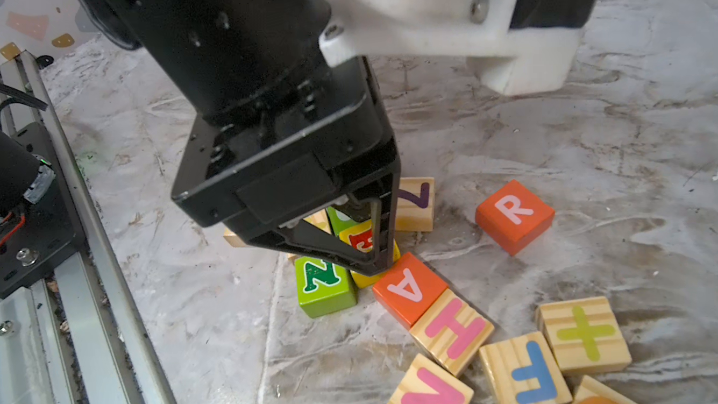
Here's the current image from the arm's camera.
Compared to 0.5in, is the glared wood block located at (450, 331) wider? Yes
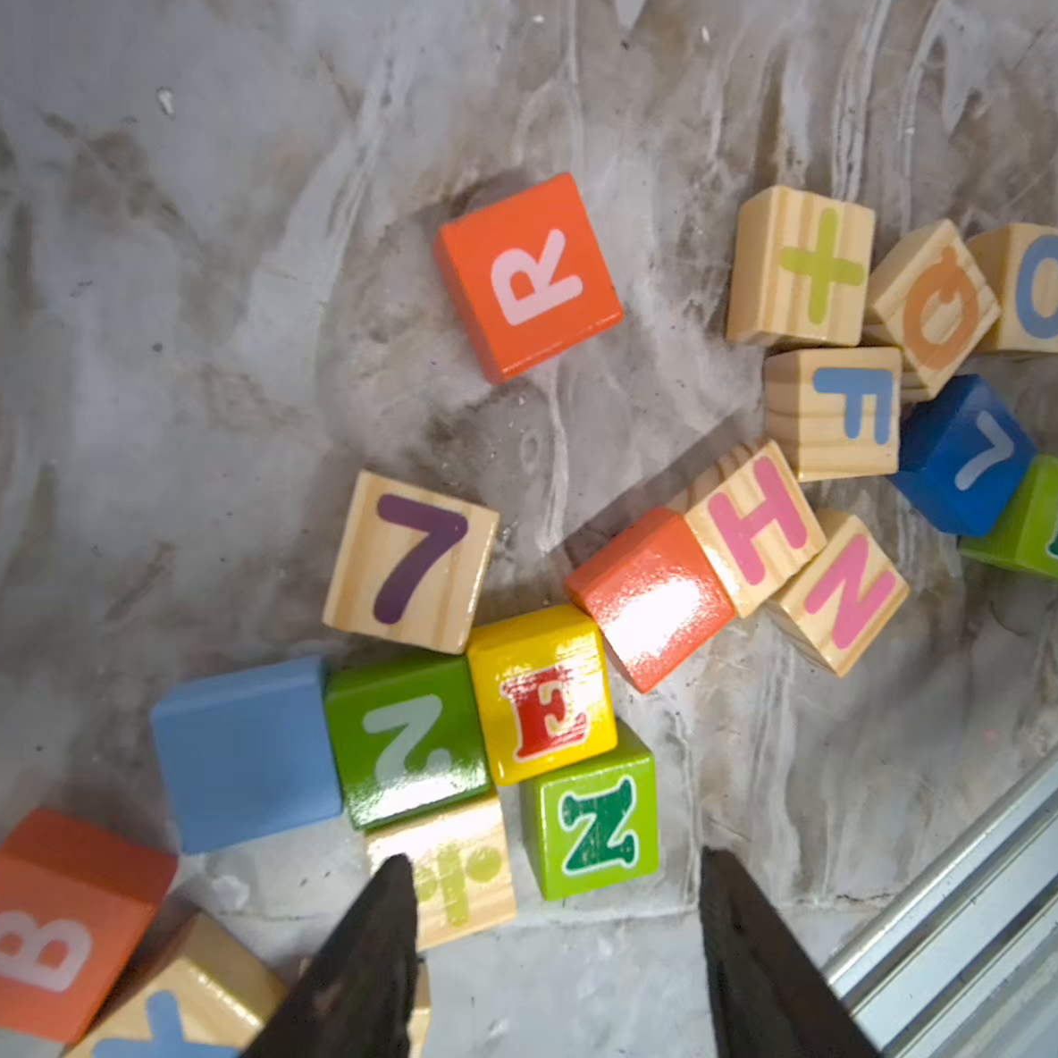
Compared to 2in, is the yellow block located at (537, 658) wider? No
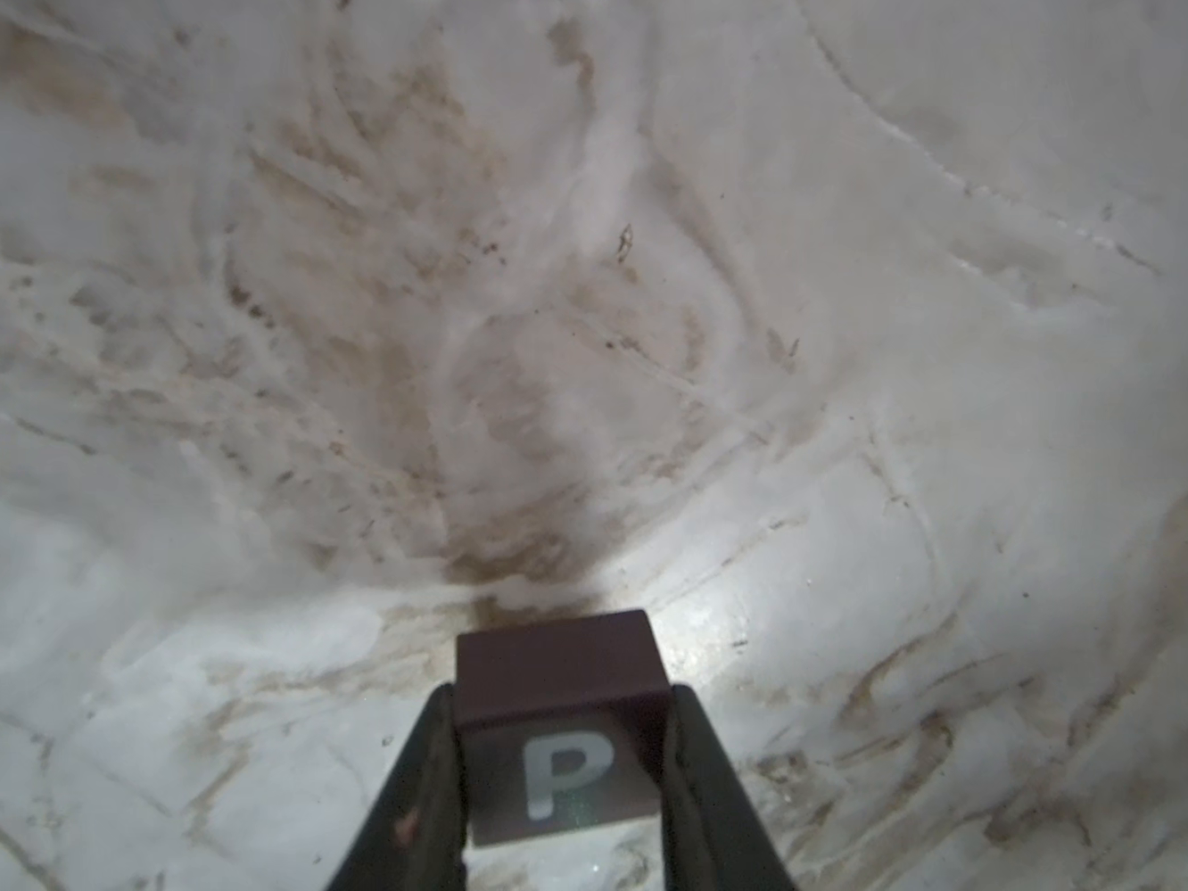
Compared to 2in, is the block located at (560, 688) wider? No
